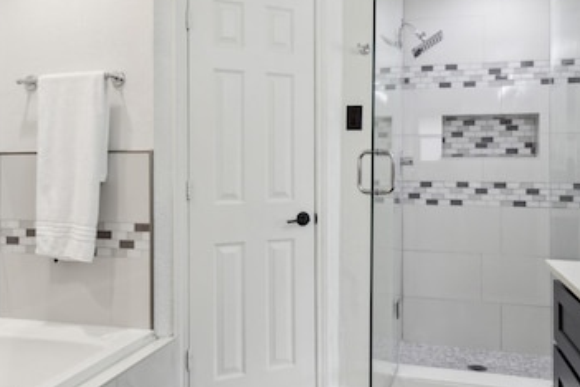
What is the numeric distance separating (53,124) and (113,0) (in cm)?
60

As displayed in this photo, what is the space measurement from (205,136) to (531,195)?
1907 mm

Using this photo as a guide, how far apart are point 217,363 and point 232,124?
1088mm

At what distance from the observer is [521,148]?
2.82 m

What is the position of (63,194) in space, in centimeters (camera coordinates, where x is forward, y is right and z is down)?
(216, -97, 0)

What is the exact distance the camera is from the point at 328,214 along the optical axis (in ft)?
7.81

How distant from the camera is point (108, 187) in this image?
2202mm

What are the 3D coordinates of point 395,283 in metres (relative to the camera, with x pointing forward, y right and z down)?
(2.52, 0.55, 0.46)

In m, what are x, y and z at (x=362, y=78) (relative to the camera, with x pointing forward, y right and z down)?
(2.34, 0.36, -0.56)

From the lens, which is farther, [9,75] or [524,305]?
[524,305]

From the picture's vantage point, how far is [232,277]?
2291 mm

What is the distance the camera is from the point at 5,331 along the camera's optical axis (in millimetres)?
2199

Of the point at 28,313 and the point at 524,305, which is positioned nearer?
the point at 28,313

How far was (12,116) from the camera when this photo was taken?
233 cm

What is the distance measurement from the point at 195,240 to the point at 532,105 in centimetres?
204

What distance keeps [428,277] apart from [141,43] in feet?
6.89

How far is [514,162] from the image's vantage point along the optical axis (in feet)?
9.28

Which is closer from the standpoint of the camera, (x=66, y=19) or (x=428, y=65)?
(x=66, y=19)

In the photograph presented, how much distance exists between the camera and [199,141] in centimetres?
221

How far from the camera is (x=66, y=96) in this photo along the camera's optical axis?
214 centimetres

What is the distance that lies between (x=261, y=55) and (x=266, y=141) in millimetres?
402
